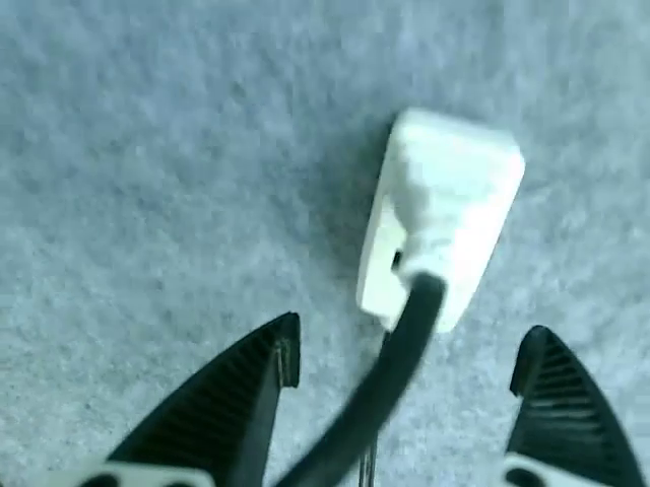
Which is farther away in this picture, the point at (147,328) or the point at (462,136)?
The point at (147,328).

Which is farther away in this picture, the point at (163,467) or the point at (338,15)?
The point at (338,15).

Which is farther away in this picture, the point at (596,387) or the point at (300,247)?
The point at (300,247).

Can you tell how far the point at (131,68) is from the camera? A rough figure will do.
Around 11 centimeters.

